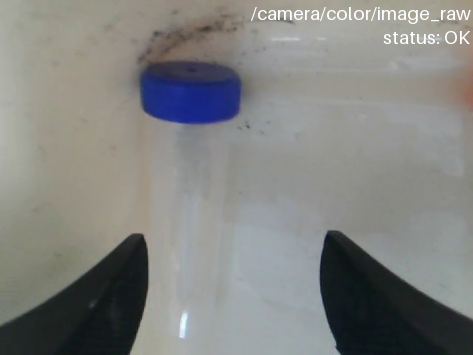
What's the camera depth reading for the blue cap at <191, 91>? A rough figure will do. 4 in
